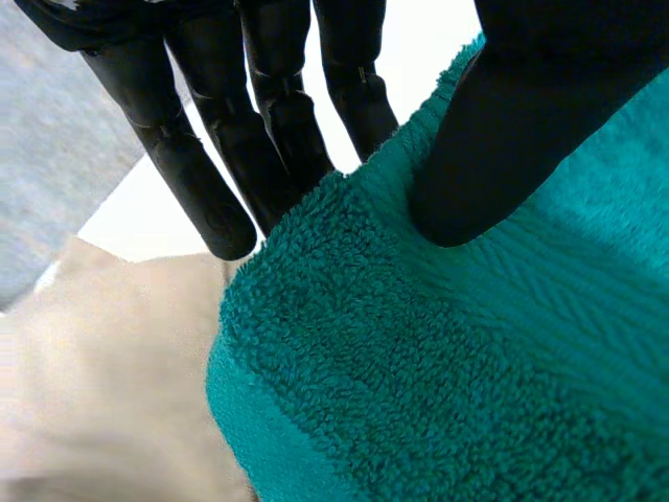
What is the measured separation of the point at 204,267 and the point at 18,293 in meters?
0.43

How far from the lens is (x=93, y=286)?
211 millimetres

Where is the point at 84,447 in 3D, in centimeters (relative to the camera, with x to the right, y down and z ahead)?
(-10.0, 7.7, 16.1)

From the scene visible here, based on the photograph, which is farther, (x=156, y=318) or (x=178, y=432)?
(x=156, y=318)

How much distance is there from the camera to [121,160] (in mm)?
482

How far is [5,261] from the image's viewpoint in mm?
466

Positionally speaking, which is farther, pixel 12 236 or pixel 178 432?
pixel 12 236

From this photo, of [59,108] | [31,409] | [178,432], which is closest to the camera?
[178,432]

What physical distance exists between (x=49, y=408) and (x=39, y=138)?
374 millimetres

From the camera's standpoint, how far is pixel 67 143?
1.471ft

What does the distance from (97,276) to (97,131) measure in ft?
1.04

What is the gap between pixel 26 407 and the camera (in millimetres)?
184

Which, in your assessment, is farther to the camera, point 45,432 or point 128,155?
point 128,155

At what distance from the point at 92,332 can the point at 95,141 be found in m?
0.35

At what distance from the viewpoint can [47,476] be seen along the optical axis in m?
0.16

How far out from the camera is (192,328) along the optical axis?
17.3 cm

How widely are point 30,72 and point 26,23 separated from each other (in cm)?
4.4

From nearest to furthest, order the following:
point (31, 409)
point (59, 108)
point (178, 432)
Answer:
point (178, 432) < point (31, 409) < point (59, 108)

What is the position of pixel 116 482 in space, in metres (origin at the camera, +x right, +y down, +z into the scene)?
(-0.079, 0.083, 0.147)

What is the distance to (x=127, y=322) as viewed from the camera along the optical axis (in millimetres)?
186

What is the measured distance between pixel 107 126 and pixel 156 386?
404 millimetres

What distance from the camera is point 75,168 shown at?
463mm

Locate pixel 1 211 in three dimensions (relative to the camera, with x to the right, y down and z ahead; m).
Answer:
(-0.365, -0.047, 0.444)
